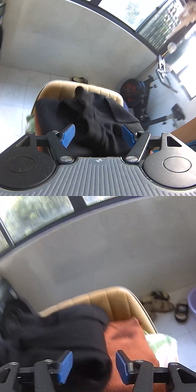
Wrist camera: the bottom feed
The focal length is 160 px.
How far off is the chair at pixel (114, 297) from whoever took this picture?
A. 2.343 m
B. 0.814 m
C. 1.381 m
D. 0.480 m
D
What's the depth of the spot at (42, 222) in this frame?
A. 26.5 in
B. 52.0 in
B
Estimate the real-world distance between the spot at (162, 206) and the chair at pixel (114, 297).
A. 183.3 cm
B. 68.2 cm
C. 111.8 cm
C
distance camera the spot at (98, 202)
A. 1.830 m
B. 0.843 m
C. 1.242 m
C
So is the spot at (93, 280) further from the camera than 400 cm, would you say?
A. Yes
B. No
B
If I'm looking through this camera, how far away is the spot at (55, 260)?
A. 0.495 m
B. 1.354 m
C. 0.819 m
B
